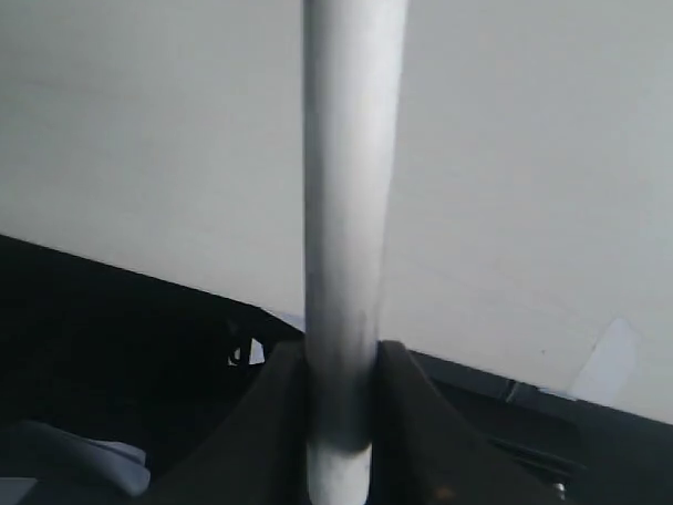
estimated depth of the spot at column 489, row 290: 22.1 cm.
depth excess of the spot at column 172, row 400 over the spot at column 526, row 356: 11.4 cm.
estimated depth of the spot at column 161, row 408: 36.2 cm.
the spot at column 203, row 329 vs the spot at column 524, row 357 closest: The spot at column 524, row 357.
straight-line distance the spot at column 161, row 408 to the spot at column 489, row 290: 24.1 cm.
